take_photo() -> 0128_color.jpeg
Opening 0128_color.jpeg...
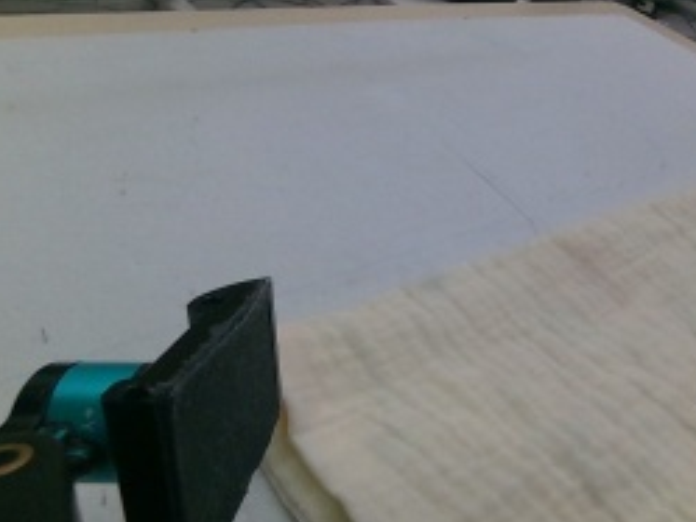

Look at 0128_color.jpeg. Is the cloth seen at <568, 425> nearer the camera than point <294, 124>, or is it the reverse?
The cloth seen at <568, 425>
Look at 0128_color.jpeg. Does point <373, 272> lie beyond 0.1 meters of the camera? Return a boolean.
True
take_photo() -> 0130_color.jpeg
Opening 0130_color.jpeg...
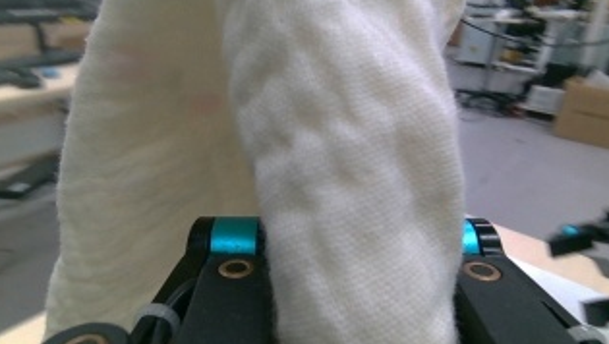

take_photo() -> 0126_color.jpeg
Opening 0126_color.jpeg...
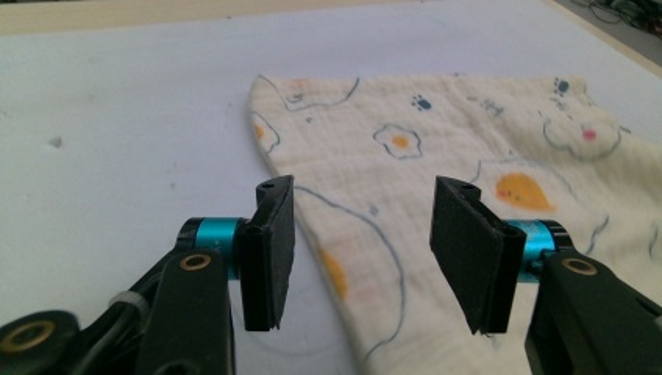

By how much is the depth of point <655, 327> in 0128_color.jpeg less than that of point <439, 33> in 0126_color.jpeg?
0.088 meters
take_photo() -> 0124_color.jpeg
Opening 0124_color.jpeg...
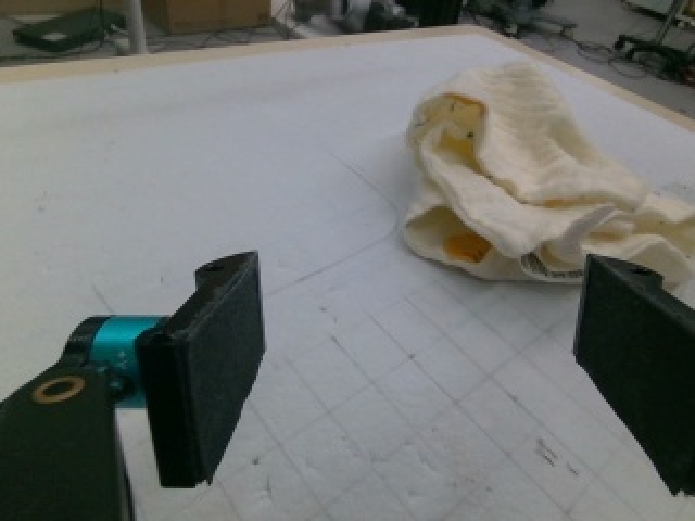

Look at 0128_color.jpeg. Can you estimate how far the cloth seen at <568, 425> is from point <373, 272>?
About 0.087 meters
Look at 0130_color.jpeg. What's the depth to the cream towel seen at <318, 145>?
About 0.066 meters
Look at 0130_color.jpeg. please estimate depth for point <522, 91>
About 3.650 meters
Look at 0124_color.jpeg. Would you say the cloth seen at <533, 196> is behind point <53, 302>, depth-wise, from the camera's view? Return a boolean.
True
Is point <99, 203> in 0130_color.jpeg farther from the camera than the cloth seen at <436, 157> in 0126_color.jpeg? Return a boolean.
False
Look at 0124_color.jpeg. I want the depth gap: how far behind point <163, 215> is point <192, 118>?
About 0.071 meters
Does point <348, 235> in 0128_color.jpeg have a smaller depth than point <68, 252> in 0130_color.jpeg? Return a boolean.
False
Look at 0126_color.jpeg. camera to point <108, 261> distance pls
About 0.132 meters
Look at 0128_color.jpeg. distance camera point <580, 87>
About 0.386 meters
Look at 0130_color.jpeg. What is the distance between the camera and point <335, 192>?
About 0.065 meters
